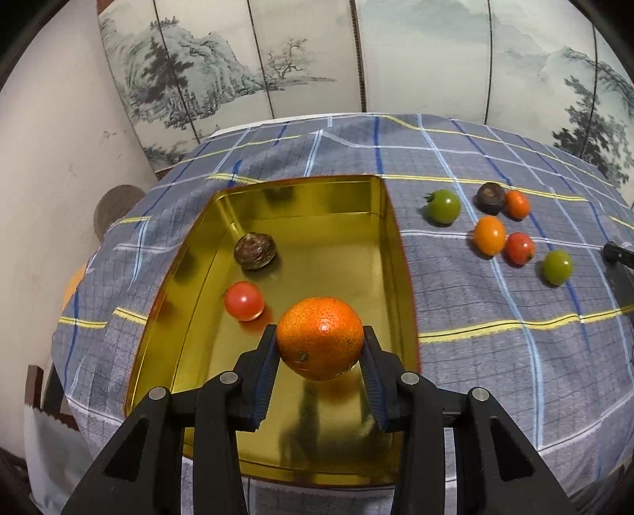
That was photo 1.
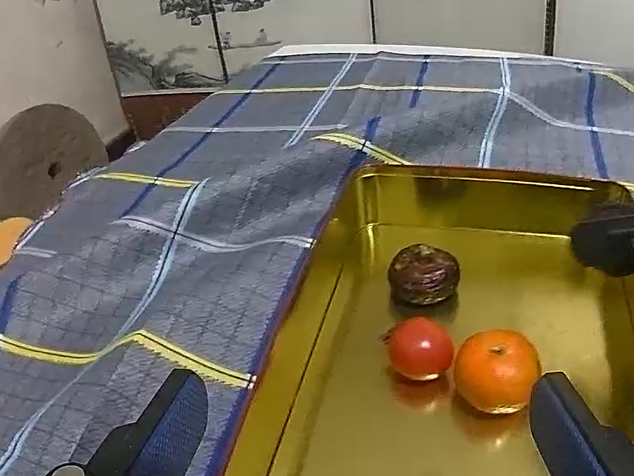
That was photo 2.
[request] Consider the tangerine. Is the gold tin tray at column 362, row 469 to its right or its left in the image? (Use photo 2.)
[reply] Left.
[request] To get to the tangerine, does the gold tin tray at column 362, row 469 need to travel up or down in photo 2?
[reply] Up.
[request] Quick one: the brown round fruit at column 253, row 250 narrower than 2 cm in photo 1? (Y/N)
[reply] N.
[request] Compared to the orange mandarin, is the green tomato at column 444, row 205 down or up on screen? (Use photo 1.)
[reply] Up.
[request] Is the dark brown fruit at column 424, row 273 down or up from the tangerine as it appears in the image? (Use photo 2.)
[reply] Up.
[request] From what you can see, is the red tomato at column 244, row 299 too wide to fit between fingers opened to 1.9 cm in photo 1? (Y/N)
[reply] Y.
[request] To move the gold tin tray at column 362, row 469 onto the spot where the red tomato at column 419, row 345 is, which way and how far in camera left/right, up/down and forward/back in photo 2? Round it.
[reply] Right by 3 cm / up by 5 cm / forward by 2 cm.
